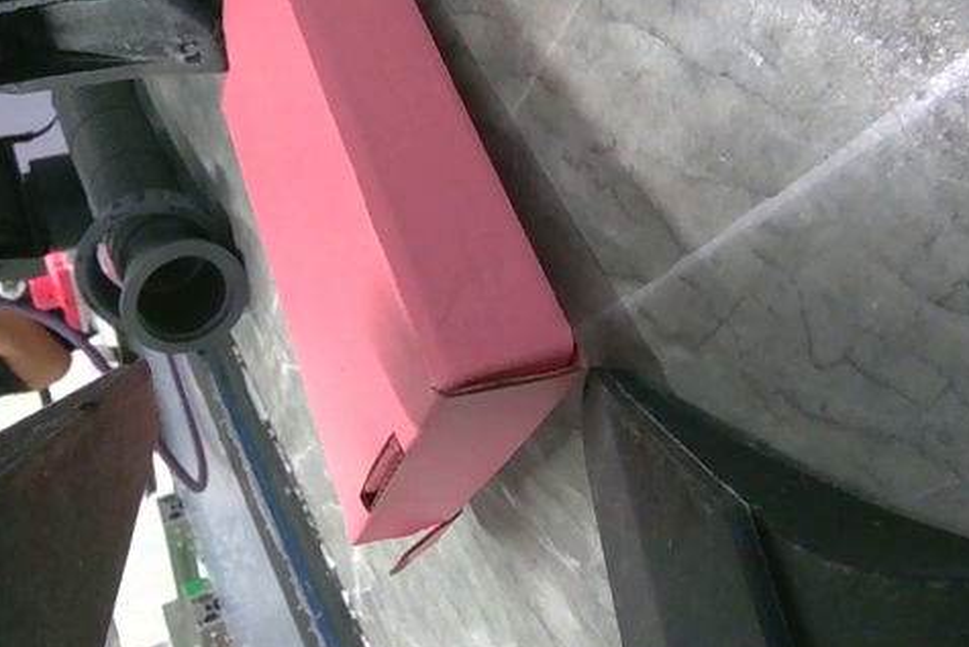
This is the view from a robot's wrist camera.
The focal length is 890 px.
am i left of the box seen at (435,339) Yes
